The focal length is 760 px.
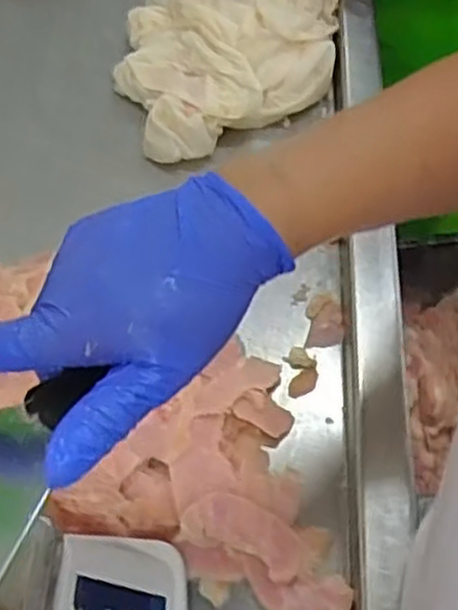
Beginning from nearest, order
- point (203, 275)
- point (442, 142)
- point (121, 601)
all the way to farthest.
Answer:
point (203, 275), point (442, 142), point (121, 601)

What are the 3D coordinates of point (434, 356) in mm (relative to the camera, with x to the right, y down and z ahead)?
(294, 70, 1098)

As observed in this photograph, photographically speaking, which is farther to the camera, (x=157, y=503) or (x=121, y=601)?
(x=157, y=503)

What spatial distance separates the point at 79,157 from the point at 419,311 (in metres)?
0.615

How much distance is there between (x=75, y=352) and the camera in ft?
1.005

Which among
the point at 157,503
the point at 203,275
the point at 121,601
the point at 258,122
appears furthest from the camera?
the point at 258,122

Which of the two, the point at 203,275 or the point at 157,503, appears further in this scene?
the point at 157,503

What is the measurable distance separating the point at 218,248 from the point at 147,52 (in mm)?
490

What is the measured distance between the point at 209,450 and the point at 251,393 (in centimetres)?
5.5

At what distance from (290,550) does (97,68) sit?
519 mm

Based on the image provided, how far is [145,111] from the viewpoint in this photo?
2.405 ft

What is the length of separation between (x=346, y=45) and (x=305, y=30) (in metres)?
0.048

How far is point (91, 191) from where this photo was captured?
72.6 cm

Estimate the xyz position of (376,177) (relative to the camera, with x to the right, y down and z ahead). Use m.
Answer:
(0.068, -0.059, 0.344)

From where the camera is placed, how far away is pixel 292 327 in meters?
0.619

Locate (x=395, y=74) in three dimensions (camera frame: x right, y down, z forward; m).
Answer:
(0.208, -0.287, 0.910)

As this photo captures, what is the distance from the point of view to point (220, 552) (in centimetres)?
53.2

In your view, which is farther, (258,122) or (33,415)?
(258,122)

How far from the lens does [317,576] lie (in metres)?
0.520

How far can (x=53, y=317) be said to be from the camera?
30.6cm

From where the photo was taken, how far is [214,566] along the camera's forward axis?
531 millimetres

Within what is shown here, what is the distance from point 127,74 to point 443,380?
0.612 meters

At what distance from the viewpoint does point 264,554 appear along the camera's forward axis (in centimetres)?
52.1
